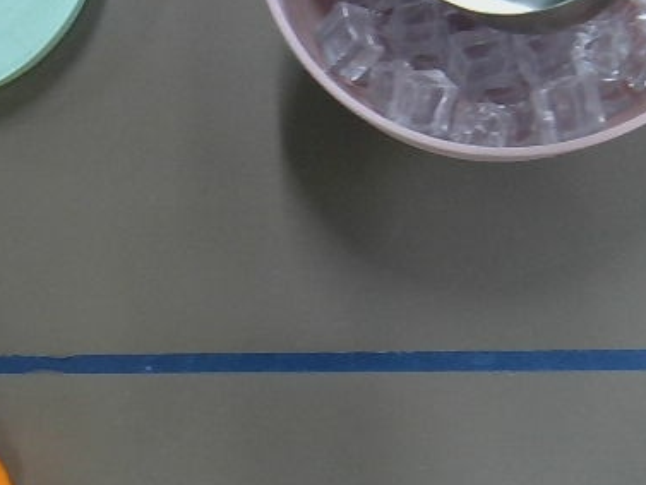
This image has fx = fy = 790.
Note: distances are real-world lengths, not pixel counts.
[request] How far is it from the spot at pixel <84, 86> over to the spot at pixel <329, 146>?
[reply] Approximately 0.136 metres.
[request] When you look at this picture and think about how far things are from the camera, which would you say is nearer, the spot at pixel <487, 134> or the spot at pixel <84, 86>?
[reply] The spot at pixel <487, 134>.
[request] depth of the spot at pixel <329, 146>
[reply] Approximately 0.407 metres.
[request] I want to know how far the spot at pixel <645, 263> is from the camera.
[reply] Approximately 0.381 metres.
